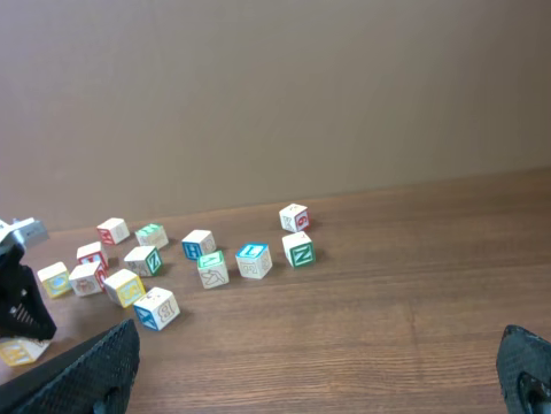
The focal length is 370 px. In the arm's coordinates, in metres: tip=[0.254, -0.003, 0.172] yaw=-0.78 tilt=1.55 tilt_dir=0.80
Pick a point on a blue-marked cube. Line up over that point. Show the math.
Blue-marked cube: pixel (199, 243)
Where the gripper would land: below the picture
Error right in the picture ~ -0.186 m
Error up in the picture ~ 0.350 m
Picture right, in the arm's axes = (cos(yaw), sin(yaw)) = (cos(-0.78), sin(-0.78)) = (0.711, -0.703)
Picture up, in the arm's axes = (-sin(yaw), cos(yaw)) = (0.703, 0.711)
Move = error right * picture right + error up * picture up = -0.186 * (0.711, -0.703) + 0.350 * (0.703, 0.711) = (0.114, 0.380) m
Goal = tip + move = (0.254, -0.003) + (0.114, 0.380) = (0.368, 0.377) m
Distance to move = sqrt(0.114**2 + 0.380**2) = 0.397 m
Already lined up (within 0.02 m)? 0.397 >= 0.02, so no
